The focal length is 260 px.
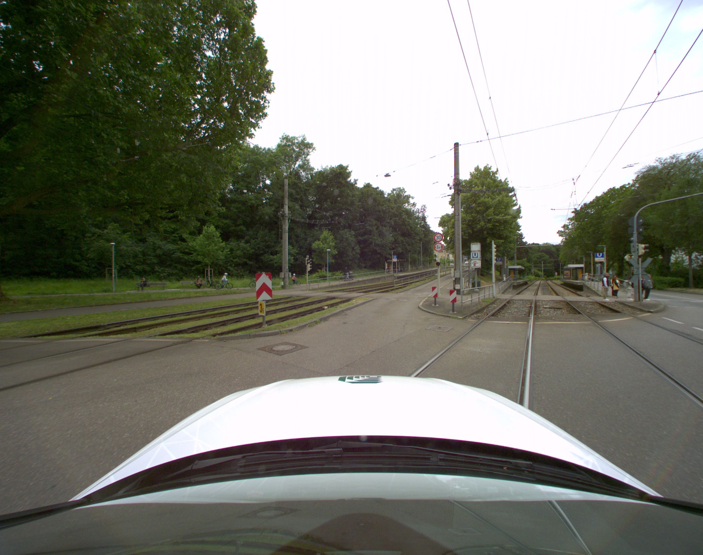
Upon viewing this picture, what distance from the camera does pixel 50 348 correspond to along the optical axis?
18.5ft

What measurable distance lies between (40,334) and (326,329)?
7994mm

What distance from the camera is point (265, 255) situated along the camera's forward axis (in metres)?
38.3

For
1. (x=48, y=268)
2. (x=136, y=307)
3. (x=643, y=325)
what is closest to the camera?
(x=643, y=325)

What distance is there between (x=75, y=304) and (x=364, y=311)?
14.7m

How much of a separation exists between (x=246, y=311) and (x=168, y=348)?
23.5 ft

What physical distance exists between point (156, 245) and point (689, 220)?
199 feet

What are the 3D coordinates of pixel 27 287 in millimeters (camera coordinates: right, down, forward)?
(-26380, 884, 21075)

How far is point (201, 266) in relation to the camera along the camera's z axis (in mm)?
35456

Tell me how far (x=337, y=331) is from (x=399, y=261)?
48.8 meters

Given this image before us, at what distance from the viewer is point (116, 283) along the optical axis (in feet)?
81.0

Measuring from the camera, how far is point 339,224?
42707mm

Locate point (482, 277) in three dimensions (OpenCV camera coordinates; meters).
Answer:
(15.88, 0.19, 33.03)

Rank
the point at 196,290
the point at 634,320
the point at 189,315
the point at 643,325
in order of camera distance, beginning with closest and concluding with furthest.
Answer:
the point at 643,325, the point at 634,320, the point at 189,315, the point at 196,290

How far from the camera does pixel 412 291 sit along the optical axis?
2097 cm

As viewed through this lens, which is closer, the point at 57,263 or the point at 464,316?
the point at 464,316

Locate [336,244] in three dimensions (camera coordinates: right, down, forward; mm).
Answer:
(-2980, -4871, 40590)

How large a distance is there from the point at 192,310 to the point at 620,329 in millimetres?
16160

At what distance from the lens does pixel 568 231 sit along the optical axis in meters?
71.9

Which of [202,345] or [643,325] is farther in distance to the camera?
[643,325]

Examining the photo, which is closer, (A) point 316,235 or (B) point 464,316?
(B) point 464,316

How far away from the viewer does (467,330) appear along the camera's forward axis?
7405 millimetres

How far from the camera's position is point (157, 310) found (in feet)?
39.8
